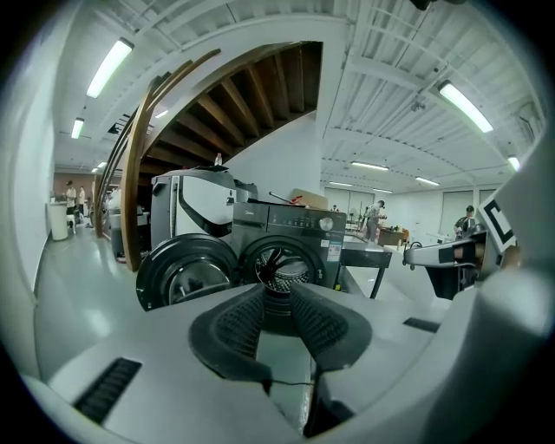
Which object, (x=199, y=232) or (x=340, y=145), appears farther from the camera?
(x=340, y=145)

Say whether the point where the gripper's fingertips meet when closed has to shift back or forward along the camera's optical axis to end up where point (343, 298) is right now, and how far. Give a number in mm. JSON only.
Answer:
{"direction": "back", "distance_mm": 31}

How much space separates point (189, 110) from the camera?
1.017 m

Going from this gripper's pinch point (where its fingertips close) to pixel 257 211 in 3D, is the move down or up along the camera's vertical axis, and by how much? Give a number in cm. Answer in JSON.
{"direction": "up", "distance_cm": 10.0}

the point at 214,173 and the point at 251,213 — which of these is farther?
the point at 214,173

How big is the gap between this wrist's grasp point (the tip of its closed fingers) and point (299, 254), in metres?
0.594

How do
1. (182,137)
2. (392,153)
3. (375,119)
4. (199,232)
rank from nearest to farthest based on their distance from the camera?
(199,232) < (182,137) < (375,119) < (392,153)

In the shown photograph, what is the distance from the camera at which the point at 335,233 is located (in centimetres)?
64.7

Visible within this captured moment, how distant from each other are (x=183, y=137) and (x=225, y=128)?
57.5 cm

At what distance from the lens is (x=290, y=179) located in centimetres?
219.3

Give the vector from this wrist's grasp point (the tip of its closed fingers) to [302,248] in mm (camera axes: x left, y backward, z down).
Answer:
(-120, -563, 98)

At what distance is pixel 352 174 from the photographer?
4.500 metres

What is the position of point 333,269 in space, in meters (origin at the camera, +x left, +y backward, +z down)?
(-0.303, -0.660, 0.272)

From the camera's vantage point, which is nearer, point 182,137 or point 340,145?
point 182,137

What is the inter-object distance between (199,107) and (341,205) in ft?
17.552

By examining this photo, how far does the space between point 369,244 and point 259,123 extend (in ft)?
7.804

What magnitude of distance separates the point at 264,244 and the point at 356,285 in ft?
4.577

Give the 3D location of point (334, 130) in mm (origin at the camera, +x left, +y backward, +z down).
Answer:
(-1333, -2612, -2112)

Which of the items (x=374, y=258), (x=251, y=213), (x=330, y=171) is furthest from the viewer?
(x=330, y=171)

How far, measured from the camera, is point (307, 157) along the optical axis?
216.4 cm

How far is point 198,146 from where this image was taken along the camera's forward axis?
1.597 meters

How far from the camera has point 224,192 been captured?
101.3 centimetres

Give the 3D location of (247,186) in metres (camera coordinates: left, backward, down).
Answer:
(0.417, -1.751, -0.465)

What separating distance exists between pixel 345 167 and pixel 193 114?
16.344ft

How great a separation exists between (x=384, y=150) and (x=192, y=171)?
4532 mm

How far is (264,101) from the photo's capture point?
54.69 inches

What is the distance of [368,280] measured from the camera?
1.477 m
